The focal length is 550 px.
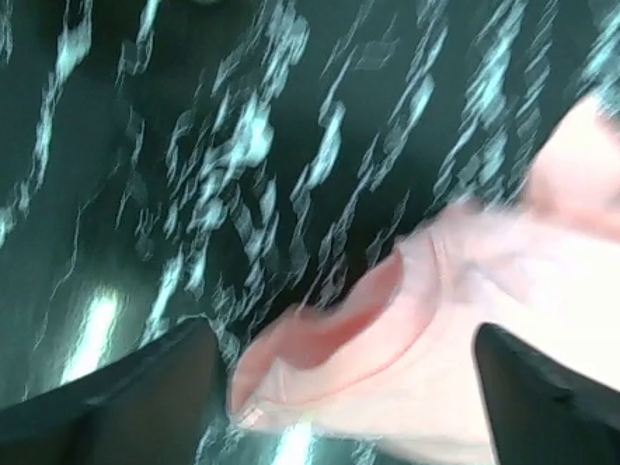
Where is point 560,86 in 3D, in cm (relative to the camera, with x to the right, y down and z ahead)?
(20.5, -12.0, 44.0)

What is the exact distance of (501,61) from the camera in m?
0.433

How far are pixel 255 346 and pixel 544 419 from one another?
0.902 ft

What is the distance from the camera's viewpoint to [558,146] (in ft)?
1.410

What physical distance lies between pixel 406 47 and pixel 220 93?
14.5cm

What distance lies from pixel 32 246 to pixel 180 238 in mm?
88

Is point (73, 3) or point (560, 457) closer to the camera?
point (560, 457)

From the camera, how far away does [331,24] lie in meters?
0.409

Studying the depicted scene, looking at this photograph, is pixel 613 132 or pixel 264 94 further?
pixel 613 132

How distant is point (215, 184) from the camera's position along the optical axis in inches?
14.79

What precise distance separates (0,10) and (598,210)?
443 mm

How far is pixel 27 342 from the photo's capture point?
1.117ft

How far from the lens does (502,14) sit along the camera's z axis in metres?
0.439

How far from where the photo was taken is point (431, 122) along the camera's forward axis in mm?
413

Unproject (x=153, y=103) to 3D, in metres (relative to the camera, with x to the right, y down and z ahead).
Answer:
(-0.103, -0.085, 0.377)

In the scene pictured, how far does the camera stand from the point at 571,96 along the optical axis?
0.441 m

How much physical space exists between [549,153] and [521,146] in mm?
25

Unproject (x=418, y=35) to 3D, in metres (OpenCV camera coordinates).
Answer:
(0.084, -0.150, 0.422)

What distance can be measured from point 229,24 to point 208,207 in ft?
0.427

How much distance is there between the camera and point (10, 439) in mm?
71

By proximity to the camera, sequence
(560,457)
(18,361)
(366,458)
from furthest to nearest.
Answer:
(366,458)
(18,361)
(560,457)

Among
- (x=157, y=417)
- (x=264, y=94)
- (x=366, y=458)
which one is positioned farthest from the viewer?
(x=264, y=94)

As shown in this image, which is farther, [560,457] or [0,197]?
[0,197]
